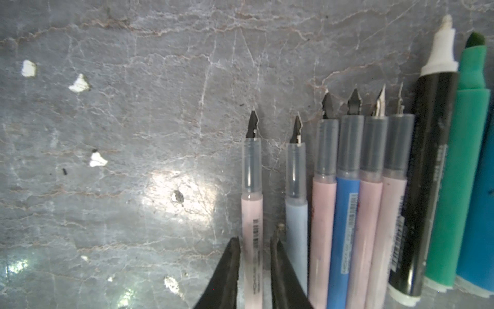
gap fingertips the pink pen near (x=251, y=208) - 2.1 centimeters
